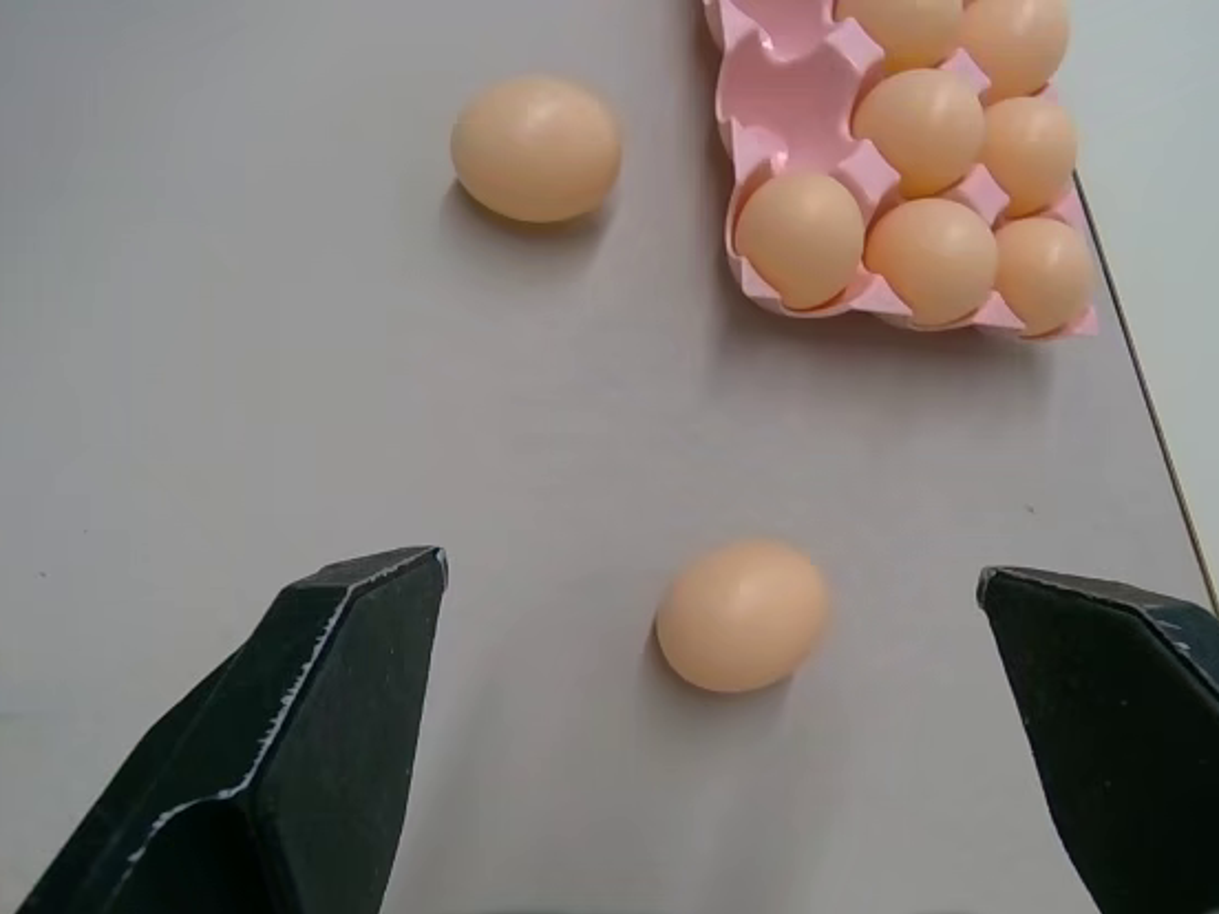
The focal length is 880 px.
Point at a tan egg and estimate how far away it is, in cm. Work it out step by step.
Position in the image: (930, 248)
Edge pixels: (894, 208), (980, 306)
Apparent size = sqrt((980 - 894)^2 + (306 - 208)^2) = 130 px
Real size ≈ 4.1 cm
Distance = focal length * real size / apparent size = 880 * 4.1 / 130 = 27.8 cm
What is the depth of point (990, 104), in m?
0.31
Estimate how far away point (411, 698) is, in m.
0.09
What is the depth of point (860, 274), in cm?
26.1
